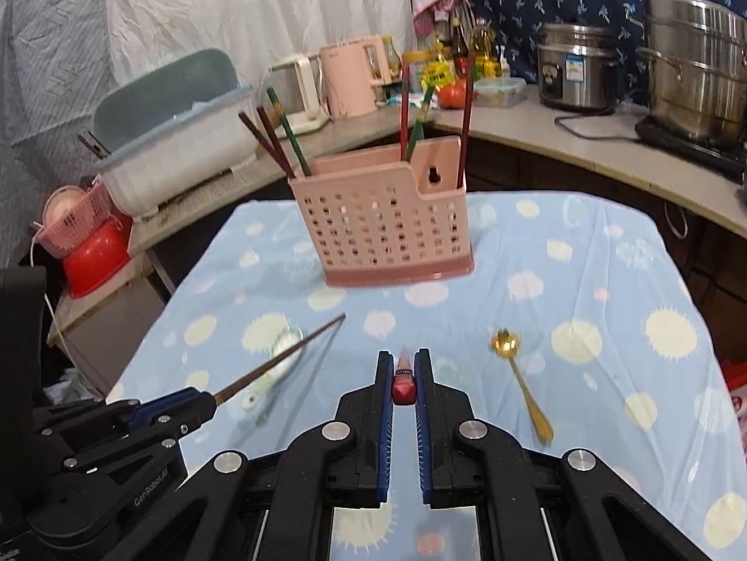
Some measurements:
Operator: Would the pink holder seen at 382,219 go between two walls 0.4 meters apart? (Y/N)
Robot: Y
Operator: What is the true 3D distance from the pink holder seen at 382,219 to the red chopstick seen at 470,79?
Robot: 0.178 meters
